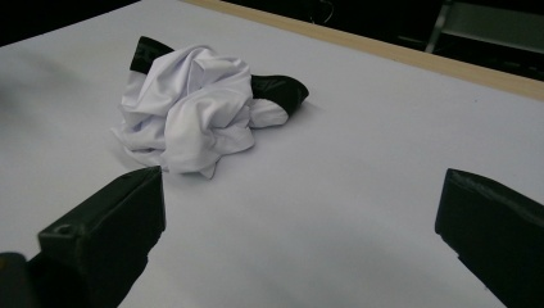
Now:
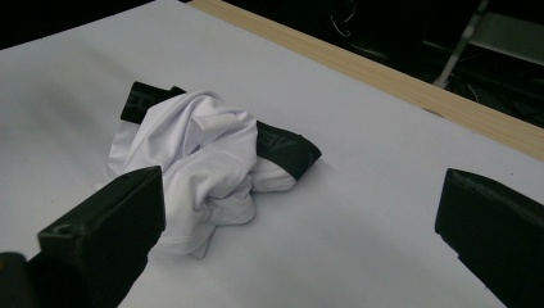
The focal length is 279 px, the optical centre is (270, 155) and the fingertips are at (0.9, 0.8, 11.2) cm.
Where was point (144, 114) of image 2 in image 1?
[150, 65]
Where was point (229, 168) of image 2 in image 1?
[229, 98]
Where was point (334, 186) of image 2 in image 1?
[323, 123]
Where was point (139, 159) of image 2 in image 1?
[150, 96]
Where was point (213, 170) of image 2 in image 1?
[215, 98]
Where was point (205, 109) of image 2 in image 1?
[204, 56]
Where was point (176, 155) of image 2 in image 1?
[182, 93]
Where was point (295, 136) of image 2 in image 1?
[284, 78]
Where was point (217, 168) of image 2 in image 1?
[218, 97]
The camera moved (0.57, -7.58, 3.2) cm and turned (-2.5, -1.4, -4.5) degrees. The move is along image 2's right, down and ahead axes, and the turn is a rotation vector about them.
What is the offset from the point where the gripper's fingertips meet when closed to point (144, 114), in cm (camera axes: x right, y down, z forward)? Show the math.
Same point in image 1: (150, 65)
Lens distortion: small
With the camera's turn undone = (150, 65) rotated by (2.5, 1.4, 4.5) degrees = (164, 43)
Parallax in y = 43 - 114 = -71 px
Pixels from centre = 43 - 155 = -112 px
Depth = (focal length × move down - pixels from centre × move ahead) / parallax = (279 × (-7.58) - (-112) × 3.2) / (-71) = (-2114.82 - (-358.4)) / (-71) = -1756.42 / (-71) = 24.7 cm
Right of the camera = (x - centre x) × depth / focal length = (144 - 270) × 24.7 / 279 = -11.2 cm
Down from the camera = (y - centre y) × depth / focal length = (114 - 155) × 24.7 / 279 = -3.6 cm
From the fingertips = (right, down, depth) - fingertips = (-11.2, -3.6, 24.7) - (0.9, 0.8, 11.2) = (-12.1, -4.4, 13.5) cm
Would closing now pinch that exact spot? no
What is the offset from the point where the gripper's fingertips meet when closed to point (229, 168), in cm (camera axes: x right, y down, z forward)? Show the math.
Same point in image 1: (229, 98)
Lens distortion: small
With the camera's turn undone = (229, 98) rotated by (2.5, 1.4, 4.5) degrees = (241, 83)
Parallax in y = 83 - 168 = -85 px
Pixels from centre = 83 - 155 = -72 px
Depth = (focal length × move down - pixels from centre × move ahead) / parallax = (279 × (-7.58) - (-72) × 3.2) / (-85) = (-2114.82 - (-230.4)) / (-85) = -1884.42 / (-85) = 22.2 cm
Right of the camera = (x - centre x) × depth / focal length = (229 - 270) × 22.2 / 279 = -3.3 cm
Down from the camera = (y - centre y) × depth / focal length = (168 - 155) × 22.2 / 279 = 1.0 cm
From the fingertips = (right, down, depth) - fingertips = (-3.3, 1.0, 22.2) - (0.9, 0.8, 11.2) = (-4.2, 0.2, 11.0) cm
Would closing now pinch that exact spot? no
